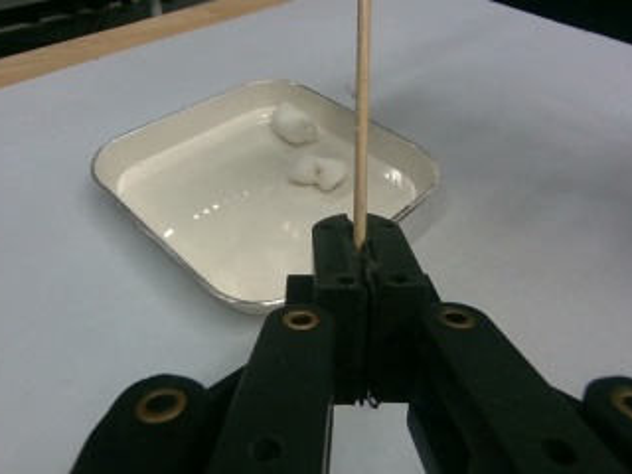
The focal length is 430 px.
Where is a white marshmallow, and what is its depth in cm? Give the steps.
Position in the image: (293, 123)
Edges: (276, 108), (310, 141)
Span in the image = √((310 - 276)² + (141 - 108)²) = 47 px
Physical span ≈ 3.1 cm
Distance = focal length × physical span / span in the image = 430 × 3.1 / 47 = 28.4 cm
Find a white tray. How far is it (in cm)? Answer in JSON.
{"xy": [194, 172], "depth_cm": 25.4}
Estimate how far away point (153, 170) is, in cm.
25.3
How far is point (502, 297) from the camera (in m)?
0.20
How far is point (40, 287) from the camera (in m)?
0.20
